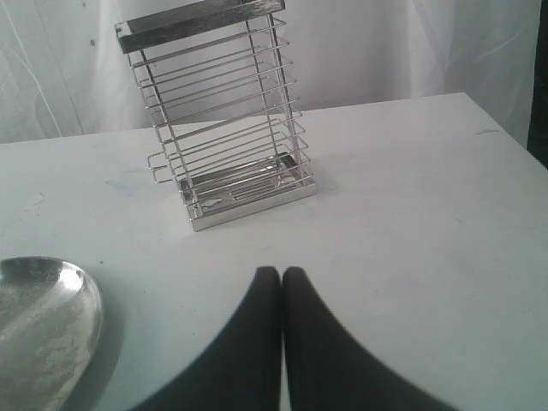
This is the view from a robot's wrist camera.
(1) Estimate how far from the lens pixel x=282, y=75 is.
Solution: ~46.3 cm
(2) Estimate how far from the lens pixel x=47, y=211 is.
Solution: ~53.0 cm
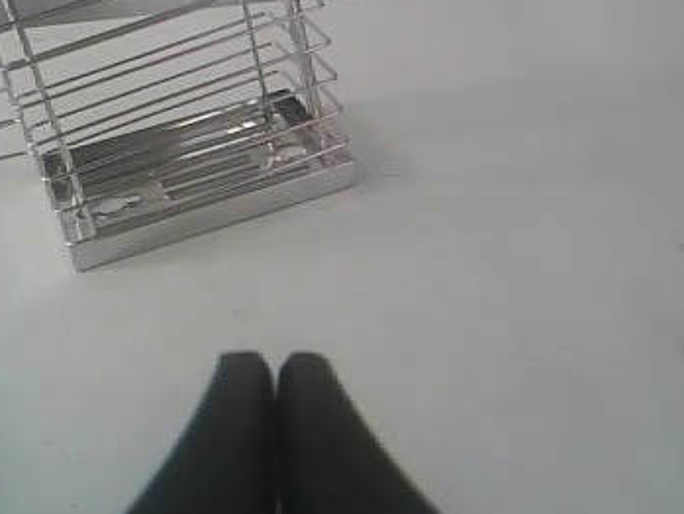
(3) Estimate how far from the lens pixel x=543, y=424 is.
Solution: ~34.4 cm
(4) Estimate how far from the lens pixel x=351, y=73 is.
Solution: ~58.0 cm
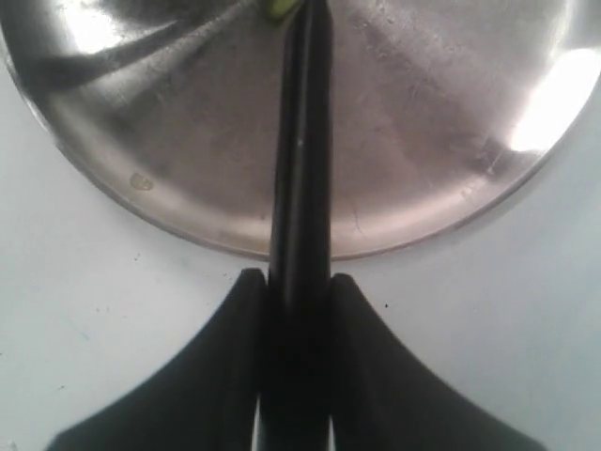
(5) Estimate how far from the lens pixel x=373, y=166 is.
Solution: ~19.4 cm
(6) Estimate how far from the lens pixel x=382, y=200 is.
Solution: ~19.4 cm
